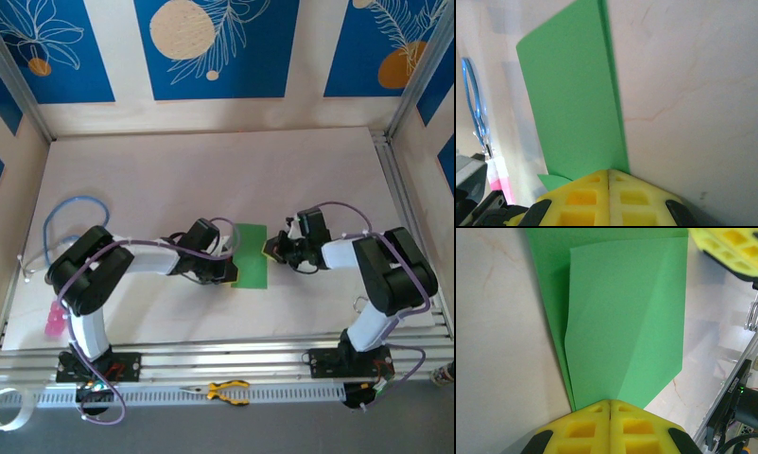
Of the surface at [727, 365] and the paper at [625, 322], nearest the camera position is the paper at [625, 322].
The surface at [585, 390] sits 8 cm from the camera.
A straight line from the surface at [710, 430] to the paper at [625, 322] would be 28 cm long.
